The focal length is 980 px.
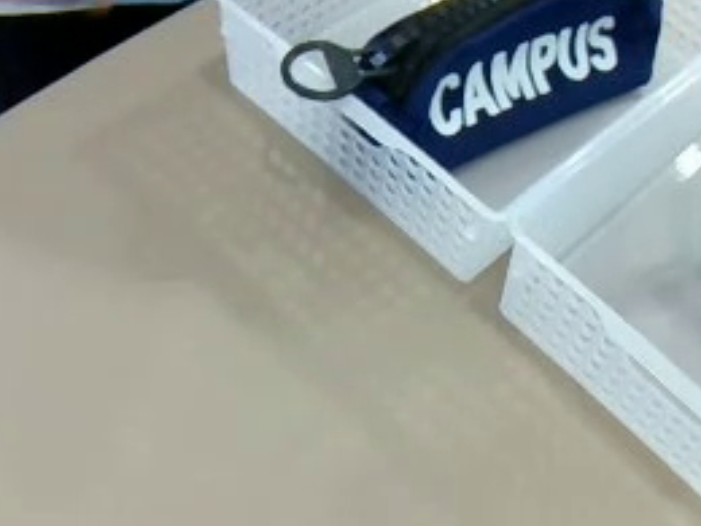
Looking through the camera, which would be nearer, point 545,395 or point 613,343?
point 613,343

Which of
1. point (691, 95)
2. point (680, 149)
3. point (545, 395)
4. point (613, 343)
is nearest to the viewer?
point (613, 343)

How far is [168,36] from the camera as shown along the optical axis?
60.0 cm

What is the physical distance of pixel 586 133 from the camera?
23.44 inches

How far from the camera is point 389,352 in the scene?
49.2cm

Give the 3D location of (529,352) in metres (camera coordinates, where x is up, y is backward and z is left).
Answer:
(-0.045, -0.501, -0.093)

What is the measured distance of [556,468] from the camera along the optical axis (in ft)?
1.529

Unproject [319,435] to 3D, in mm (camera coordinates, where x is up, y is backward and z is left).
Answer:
(-82, -462, 15)

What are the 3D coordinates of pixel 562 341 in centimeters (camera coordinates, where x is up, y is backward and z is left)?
(-3.8, -47.9, -10.6)

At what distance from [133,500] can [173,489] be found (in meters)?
0.020

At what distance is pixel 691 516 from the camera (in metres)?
0.459

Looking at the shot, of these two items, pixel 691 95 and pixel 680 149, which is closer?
pixel 691 95

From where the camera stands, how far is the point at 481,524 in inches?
17.52

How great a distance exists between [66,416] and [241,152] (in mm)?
185

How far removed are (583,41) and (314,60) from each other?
18.6cm

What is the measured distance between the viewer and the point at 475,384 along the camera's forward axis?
487 mm

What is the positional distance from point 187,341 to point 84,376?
5.4cm

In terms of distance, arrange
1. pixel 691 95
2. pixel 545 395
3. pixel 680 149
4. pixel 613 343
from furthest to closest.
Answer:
1. pixel 680 149
2. pixel 691 95
3. pixel 545 395
4. pixel 613 343

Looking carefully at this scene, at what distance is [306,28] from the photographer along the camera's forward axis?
59.4 cm

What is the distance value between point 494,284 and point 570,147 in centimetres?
12.0

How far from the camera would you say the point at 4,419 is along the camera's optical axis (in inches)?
17.62

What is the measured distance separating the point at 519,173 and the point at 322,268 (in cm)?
13.7
